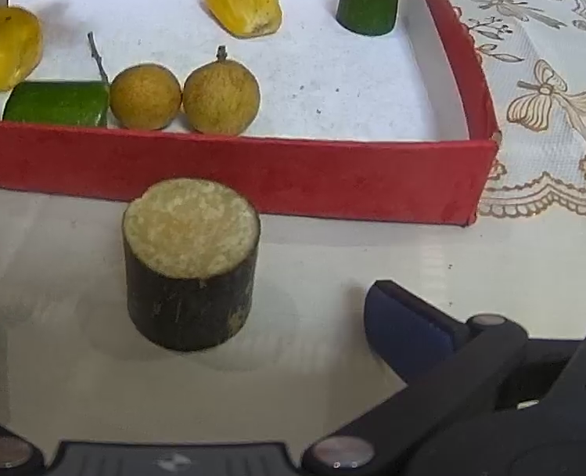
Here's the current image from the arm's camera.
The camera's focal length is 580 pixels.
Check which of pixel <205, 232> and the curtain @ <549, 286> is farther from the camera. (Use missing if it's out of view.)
missing
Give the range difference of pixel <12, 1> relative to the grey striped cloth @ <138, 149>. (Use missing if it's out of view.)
missing
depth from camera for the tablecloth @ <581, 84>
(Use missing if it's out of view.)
around 27.6 centimetres
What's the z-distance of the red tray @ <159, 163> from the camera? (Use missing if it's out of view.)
around 17.1 centimetres
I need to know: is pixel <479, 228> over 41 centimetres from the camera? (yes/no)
no
